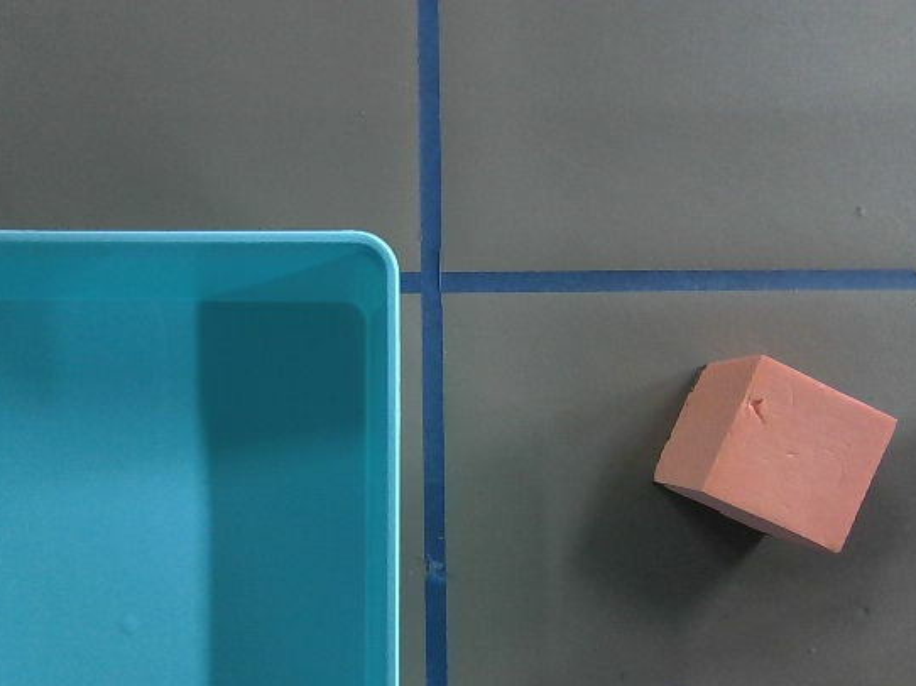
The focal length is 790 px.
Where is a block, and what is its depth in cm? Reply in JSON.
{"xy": [774, 448], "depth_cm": 31.8}
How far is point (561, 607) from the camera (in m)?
0.375
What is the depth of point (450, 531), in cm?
37.2
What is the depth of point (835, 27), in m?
0.377
